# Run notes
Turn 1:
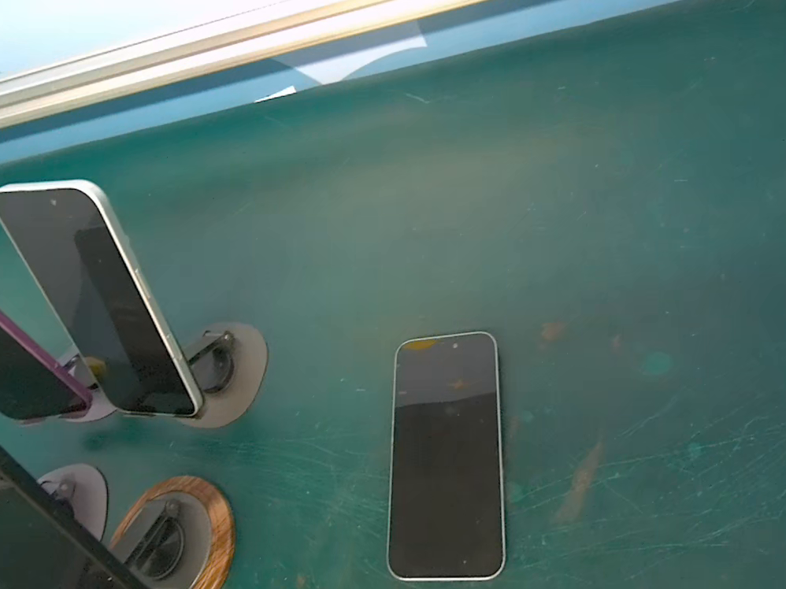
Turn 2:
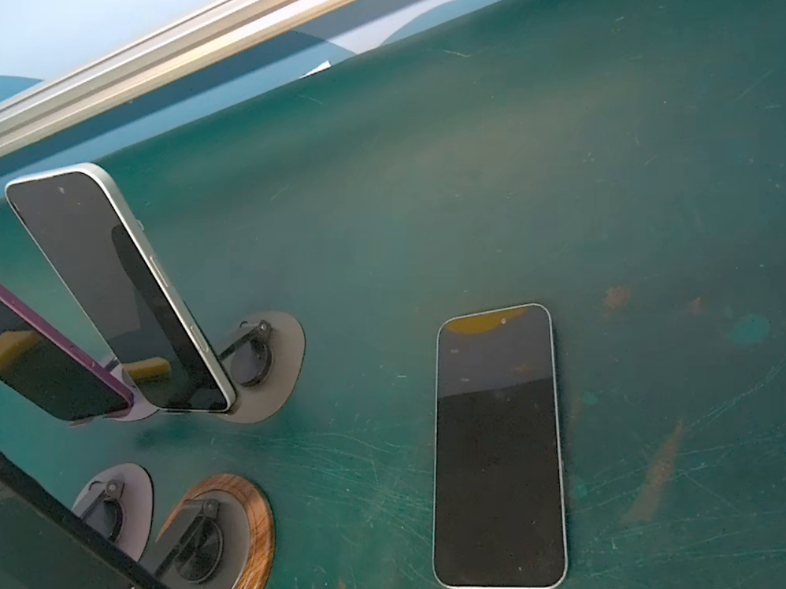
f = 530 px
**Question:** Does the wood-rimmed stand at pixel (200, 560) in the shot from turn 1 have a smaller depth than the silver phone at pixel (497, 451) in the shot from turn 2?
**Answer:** no

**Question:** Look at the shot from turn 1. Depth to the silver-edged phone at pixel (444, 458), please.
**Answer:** ~33.4 cm

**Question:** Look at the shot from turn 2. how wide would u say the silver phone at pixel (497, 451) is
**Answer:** ~7.0 cm

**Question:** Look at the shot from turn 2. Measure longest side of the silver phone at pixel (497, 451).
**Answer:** ~14.8 cm

